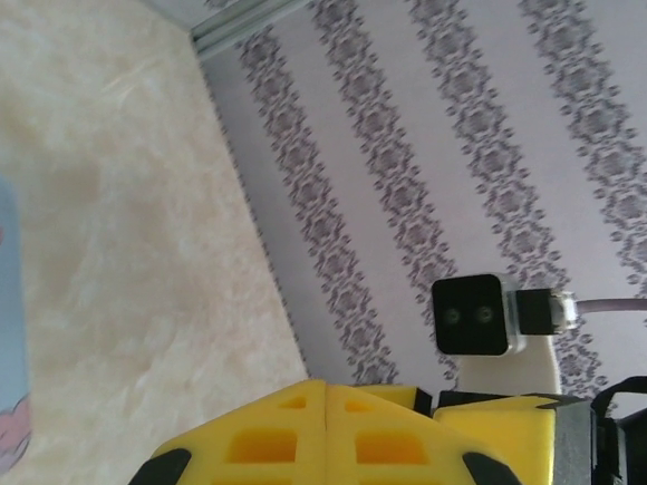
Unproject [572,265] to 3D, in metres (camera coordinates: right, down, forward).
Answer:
(0.335, 0.031, 0.585)

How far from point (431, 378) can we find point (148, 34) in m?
0.60

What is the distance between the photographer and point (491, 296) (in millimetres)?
220

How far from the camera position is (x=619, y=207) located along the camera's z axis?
1.857 ft

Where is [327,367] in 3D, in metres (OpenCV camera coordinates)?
(0.006, 0.197, 0.690)

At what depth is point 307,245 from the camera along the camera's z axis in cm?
69.3

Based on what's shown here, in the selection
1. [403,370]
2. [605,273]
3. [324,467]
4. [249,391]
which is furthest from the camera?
[403,370]

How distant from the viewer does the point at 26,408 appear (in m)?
0.18

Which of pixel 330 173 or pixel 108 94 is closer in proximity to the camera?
pixel 108 94

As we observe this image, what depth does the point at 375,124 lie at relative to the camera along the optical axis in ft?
2.15

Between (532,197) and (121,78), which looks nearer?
(121,78)

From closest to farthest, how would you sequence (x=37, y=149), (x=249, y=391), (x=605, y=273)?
(x=37, y=149) < (x=249, y=391) < (x=605, y=273)

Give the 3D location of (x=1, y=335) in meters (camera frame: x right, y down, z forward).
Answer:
(-0.131, 0.038, 0.176)

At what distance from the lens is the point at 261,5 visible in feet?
2.21

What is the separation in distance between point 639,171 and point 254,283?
0.52 m

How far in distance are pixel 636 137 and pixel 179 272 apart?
1.905ft

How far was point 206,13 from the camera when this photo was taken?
674 millimetres

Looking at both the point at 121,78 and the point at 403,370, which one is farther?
the point at 403,370

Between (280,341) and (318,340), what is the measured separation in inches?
5.16

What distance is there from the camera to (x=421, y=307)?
0.65 metres

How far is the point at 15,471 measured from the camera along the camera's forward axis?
23.2 cm

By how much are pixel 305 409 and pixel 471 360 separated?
0.18 metres

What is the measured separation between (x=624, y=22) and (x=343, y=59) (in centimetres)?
37.1
